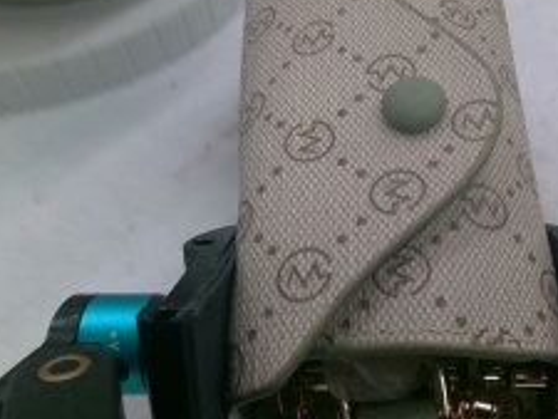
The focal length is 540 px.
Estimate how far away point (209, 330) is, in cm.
7.3
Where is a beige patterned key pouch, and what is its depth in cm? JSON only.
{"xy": [400, 340], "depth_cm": 7.2}
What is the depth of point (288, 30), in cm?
9.2
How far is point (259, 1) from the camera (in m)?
0.101
